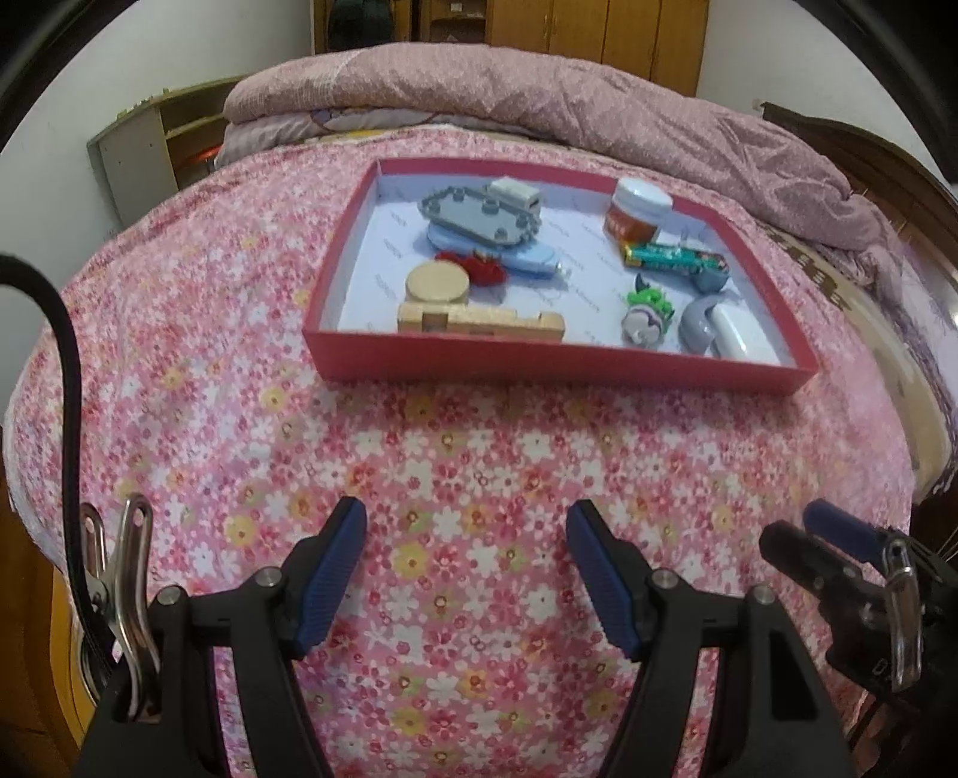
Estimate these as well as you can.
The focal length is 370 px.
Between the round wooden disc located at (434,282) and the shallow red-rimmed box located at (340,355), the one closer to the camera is the shallow red-rimmed box.
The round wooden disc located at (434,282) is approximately 3.0 cm in width.
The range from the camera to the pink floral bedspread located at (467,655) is 10.4 cm.
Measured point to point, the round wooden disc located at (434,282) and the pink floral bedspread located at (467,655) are 15.8 cm apart.
